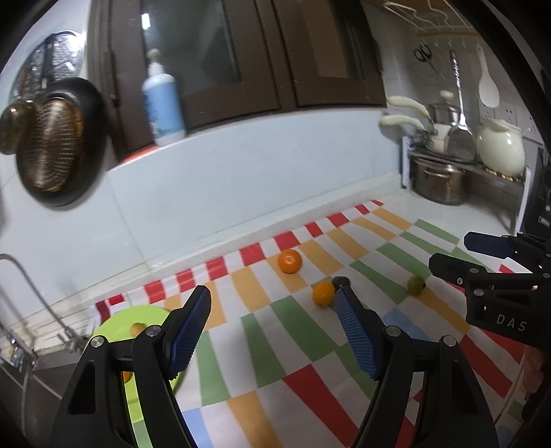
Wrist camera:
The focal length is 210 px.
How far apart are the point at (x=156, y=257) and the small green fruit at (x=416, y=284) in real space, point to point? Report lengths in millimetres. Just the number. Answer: 443
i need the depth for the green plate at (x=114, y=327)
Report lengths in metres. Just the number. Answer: 0.269
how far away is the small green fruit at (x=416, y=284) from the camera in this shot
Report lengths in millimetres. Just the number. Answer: 242
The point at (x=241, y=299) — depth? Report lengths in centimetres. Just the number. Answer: 32.0
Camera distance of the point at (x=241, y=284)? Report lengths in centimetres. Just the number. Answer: 35.0
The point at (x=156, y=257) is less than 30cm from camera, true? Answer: no
